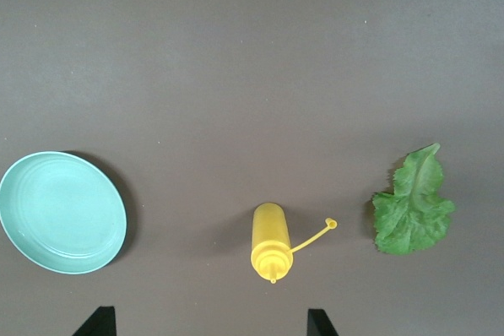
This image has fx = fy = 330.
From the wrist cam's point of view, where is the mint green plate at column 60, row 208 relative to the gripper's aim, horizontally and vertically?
left by 0.260 meters, up by 0.003 meters
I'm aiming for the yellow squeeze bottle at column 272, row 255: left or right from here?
right
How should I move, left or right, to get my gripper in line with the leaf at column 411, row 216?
right
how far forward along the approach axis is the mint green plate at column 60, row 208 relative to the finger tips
0.349 meters
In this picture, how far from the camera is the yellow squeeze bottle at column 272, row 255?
0.354 meters
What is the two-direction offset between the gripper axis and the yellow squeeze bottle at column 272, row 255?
right by 0.052 meters, down by 0.025 meters
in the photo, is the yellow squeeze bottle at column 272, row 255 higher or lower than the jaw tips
higher
